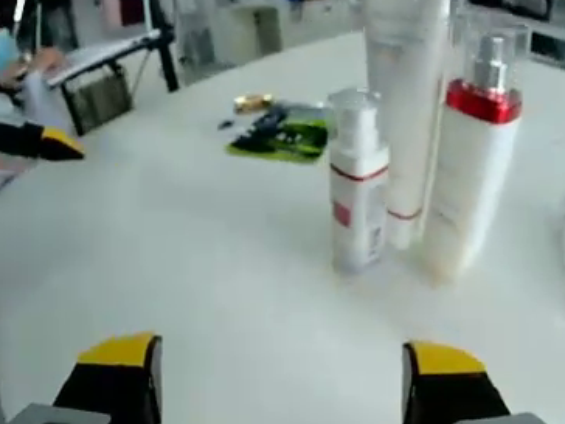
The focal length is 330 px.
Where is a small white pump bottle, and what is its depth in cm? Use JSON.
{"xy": [356, 184], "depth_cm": 17.4}
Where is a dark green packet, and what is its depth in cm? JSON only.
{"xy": [286, 132], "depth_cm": 40.2}
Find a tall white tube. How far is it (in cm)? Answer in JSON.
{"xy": [404, 98], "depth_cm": 16.9}
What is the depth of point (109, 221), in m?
0.303
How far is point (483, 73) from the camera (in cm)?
13.1
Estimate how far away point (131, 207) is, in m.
0.319
